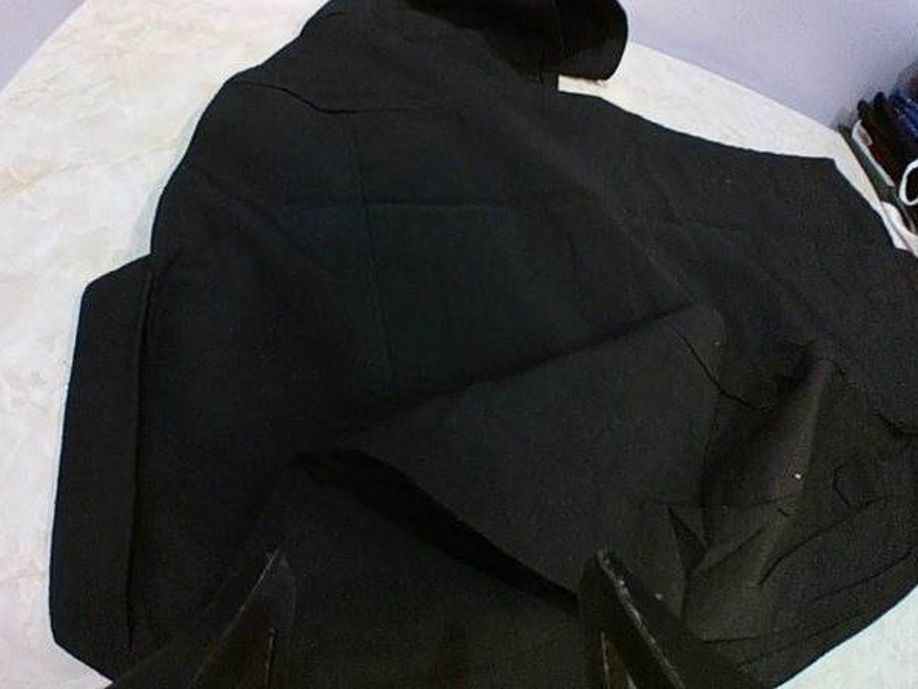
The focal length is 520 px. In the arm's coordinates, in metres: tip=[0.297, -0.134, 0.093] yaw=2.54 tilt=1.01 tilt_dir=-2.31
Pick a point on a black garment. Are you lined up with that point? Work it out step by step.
Black garment: at (461, 327)
Going straight down, the gripper lands at: (382, 592)
Offset right in the picture ≈ 0.030 m
Offset up in the picture ≈ 0.109 m
Picture right, in the arm's axes = (cos(yaw), sin(yaw)) = (cos(2.54), sin(2.54)) = (-0.824, 0.566)
Picture up, in the arm's axes = (-sin(yaw), cos(yaw)) = (-0.566, -0.824)
Move = offset right × picture right + offset up × picture up = 0.030 × (-0.824, 0.566) + 0.109 × (-0.566, -0.824) = (-0.086, -0.073) m
Goal = tip + move = (0.297, -0.134) + (-0.086, -0.073) = (0.211, -0.207) m
Length of the move = √((-0.086)² + (-0.073)²) = 0.113 m
Lined up (within 0.02 m)? 0.113 ≥ 0.02, so no
